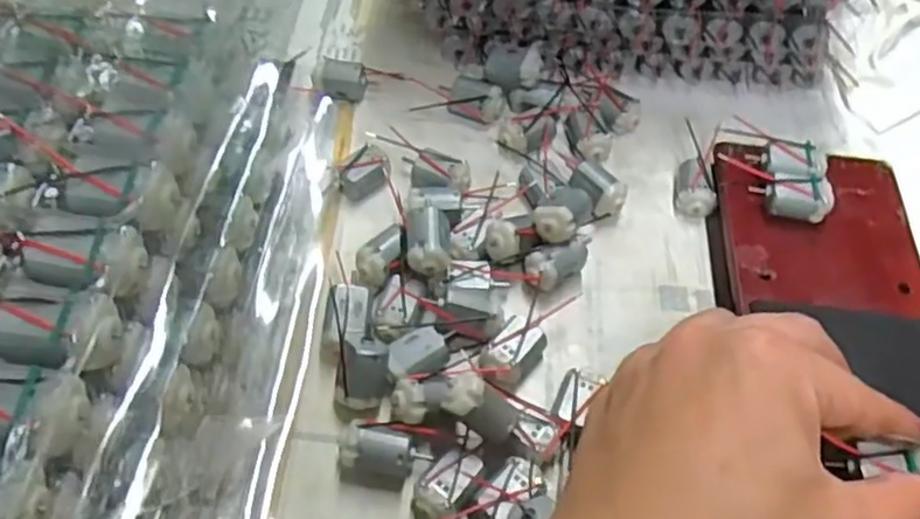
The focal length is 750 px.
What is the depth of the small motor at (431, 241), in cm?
33.0
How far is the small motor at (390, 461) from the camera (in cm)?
28.8
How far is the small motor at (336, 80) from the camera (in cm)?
40.5
